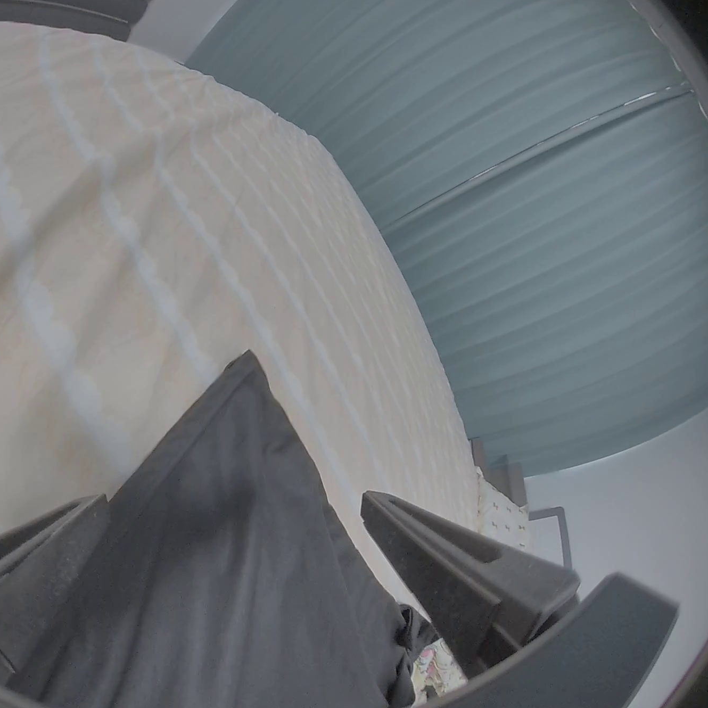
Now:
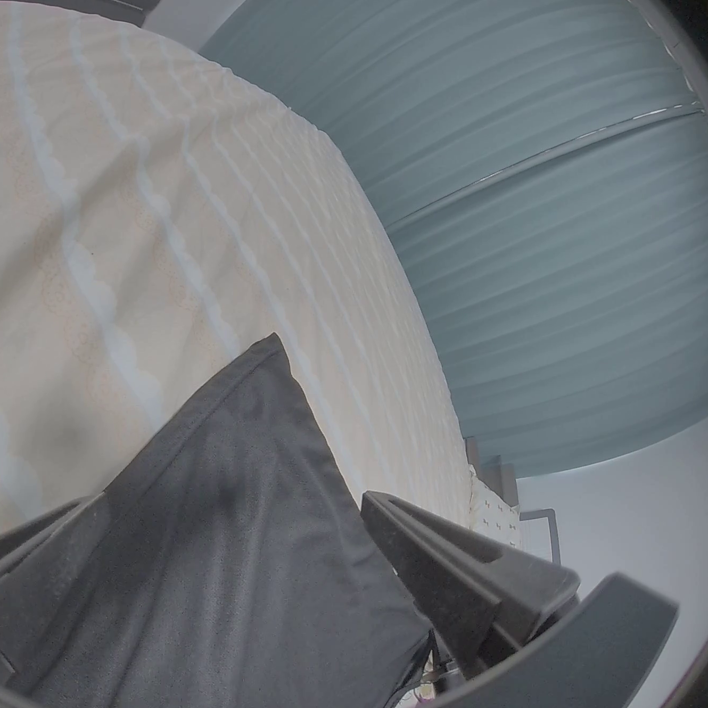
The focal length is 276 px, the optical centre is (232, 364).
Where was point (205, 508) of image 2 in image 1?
[181, 559]
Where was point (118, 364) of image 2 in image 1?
[80, 411]
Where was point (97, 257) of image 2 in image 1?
[56, 294]
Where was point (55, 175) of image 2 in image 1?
[11, 207]
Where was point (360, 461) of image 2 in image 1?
[359, 483]
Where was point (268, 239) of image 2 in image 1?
[252, 254]
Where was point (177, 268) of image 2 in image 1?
[147, 297]
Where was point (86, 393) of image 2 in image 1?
[46, 446]
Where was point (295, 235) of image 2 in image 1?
[283, 247]
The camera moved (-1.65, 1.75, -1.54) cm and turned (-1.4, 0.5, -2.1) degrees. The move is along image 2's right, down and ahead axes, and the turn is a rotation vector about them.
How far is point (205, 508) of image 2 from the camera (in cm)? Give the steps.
Same point in image 1: (181, 559)
Lens distortion: too large to triangulate
Depth ≈ 14.3 cm
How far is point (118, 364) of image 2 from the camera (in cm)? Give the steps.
Same point in image 1: (80, 411)
Lens distortion: too large to triangulate
Depth ≈ 14.1 cm
